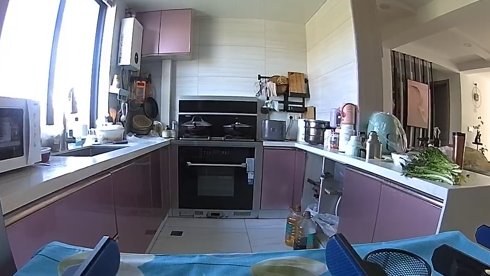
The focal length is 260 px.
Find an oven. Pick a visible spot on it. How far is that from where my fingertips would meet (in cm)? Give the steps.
Where the fingertips would meet: at (221, 232), depth ≈ 13.1 cm
Oven: at (215, 180), depth ≈ 247.4 cm
Forward = object depth - fingertip depth = 247.4 - 13.1 = 234.3 cm
Right of the fingertips ≈ -6.3 cm
Down from the fingertips ≈ 10.9 cm
Distance = √(forward² + right² + down²) = √(234.3² + (-6.3)² + 10.9²) = 234.6 cm
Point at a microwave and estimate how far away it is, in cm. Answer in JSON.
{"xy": [16, 116], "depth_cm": 62.9}
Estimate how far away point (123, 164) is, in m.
1.245
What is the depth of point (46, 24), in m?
1.210
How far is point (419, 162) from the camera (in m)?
0.797
